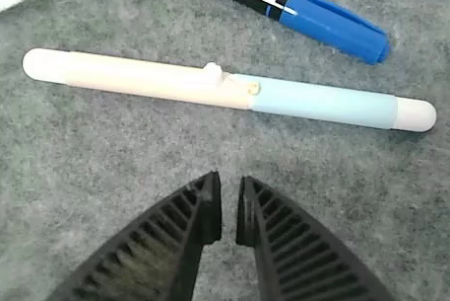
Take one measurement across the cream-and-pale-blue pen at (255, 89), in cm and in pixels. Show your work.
Real size ≈ 14.4 cm
Edges: (24, 58), (436, 114)
Apparent size = √((436 - 24)² + (114 - 58)²) = 416 px
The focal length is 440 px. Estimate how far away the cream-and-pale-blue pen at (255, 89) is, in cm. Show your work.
Depth = focal length × real size / apparent size = 440 × 14.4 / 416 = 15.2 cm
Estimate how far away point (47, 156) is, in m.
0.151
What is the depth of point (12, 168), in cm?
15.0
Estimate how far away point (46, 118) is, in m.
0.155
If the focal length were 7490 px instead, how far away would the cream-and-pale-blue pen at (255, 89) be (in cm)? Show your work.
Depth = focal length × real size / apparent size = 7490 × 14.4 / 416 = 259.3 cm
